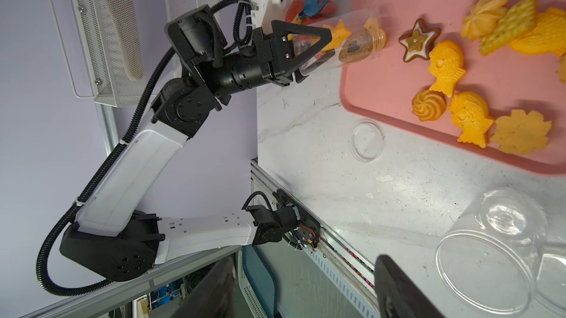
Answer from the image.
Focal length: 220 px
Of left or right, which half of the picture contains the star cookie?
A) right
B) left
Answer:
A
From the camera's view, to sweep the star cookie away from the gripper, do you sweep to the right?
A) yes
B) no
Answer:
A
